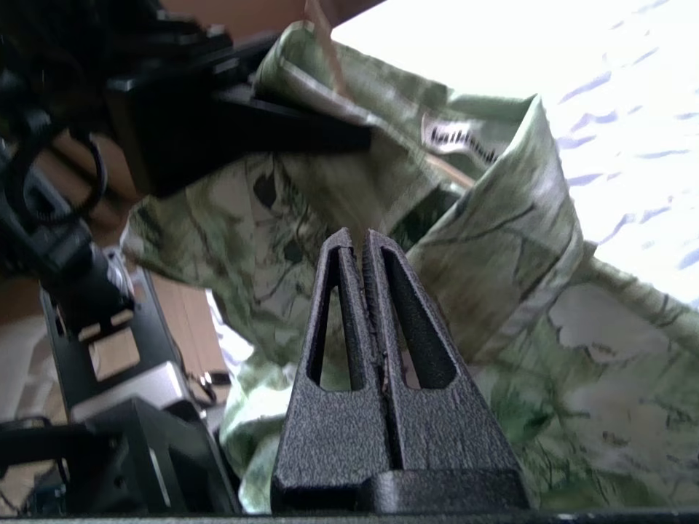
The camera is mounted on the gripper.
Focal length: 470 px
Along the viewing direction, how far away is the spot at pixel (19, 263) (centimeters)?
50.9
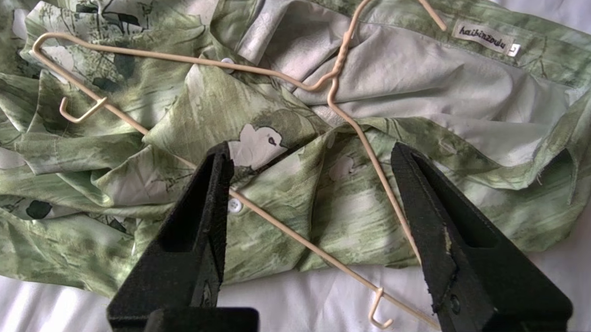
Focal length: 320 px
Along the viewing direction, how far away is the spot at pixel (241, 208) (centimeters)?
26.3
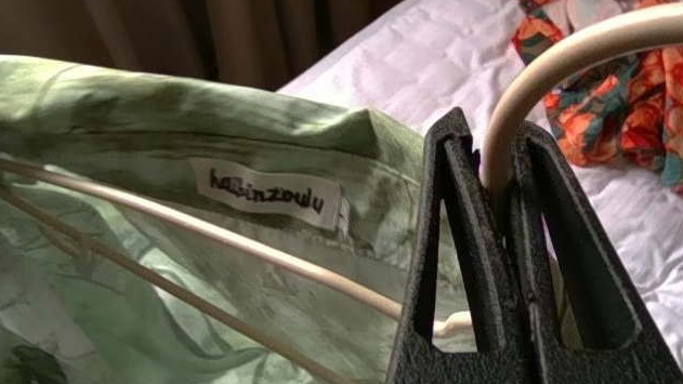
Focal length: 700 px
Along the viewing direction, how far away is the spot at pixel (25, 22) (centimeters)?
167.7
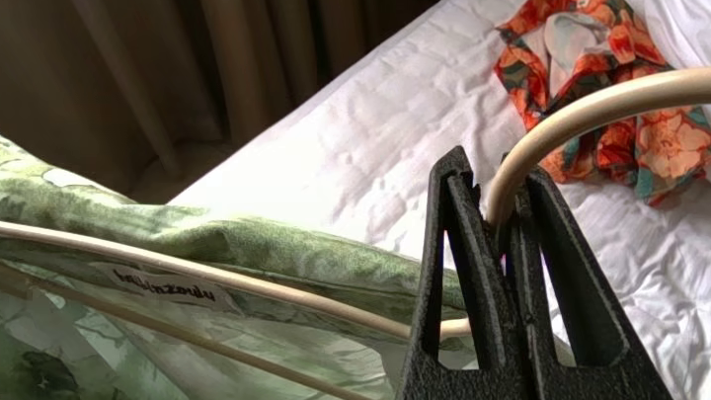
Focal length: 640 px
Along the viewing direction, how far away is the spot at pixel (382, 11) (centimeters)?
192.9
